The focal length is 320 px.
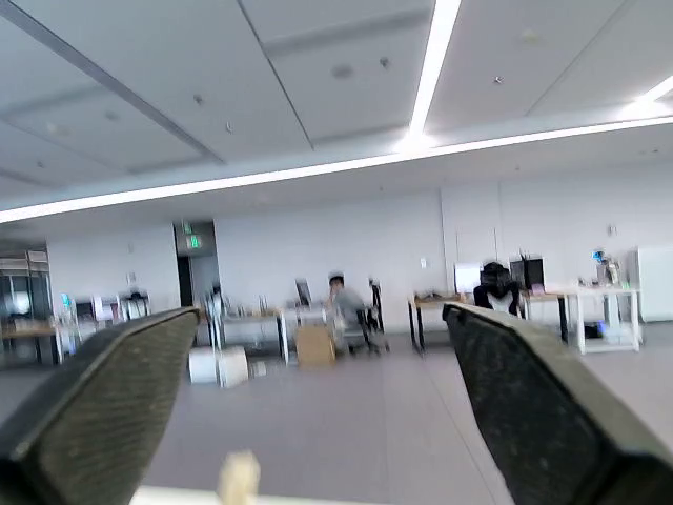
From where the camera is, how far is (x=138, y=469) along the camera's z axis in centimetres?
6.5

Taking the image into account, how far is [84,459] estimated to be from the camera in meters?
0.052

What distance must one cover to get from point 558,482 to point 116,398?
3.19 inches

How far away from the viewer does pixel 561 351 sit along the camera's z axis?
6.4cm

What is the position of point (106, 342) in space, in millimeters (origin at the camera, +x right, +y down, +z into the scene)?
(-45, 13, 63)

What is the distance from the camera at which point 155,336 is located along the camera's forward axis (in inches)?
2.86

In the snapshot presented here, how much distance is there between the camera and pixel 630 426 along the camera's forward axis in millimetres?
51

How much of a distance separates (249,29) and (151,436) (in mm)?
2143

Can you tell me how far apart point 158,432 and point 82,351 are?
0.98 inches

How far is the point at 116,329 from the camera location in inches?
2.79

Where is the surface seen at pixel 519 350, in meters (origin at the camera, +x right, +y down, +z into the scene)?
(0.038, 0.015, 0.065)

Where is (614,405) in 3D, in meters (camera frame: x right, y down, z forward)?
(0.049, 0.022, 0.054)

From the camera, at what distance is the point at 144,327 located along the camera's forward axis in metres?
0.070

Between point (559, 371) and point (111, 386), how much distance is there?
8.3cm

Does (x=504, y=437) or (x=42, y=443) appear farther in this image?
(x=504, y=437)

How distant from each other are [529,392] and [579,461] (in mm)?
13

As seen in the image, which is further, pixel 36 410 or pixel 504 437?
pixel 504 437

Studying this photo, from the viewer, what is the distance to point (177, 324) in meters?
0.082

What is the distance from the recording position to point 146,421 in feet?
0.223
